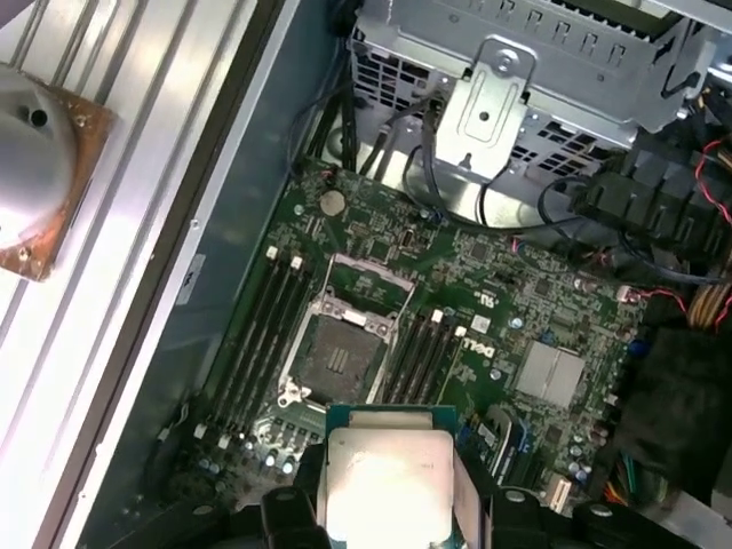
Tell me which of point 657,134 and the cpu at 386,482 is more distant from the lens.
1. point 657,134
2. the cpu at 386,482
1
please estimate depth for the socket at 344,356
1. 18cm
2. 9cm
3. 36cm
4. 5cm
3
Which one is closer to the lens, point 444,432 or point 185,413, in this image?
1. point 444,432
2. point 185,413
1
Based on this photo, what's the distance between the socket at 344,356 and the cpu at 386,482?
1. 37cm
2. 21cm
3. 12cm
2
quick q: point 236,140 farther from cam than point 60,430?
1. Yes
2. No
2
What's the depth of point 292,211 in this frame?
1. 21cm
2. 63cm
3. 12cm
4. 37cm
4
Quick check: how far is point 185,413 from point 279,429?
1. 7cm
2. 4cm
1
How far off is point 236,140 from point 292,211?
1. 27cm
2. 15cm
3. 9cm
2
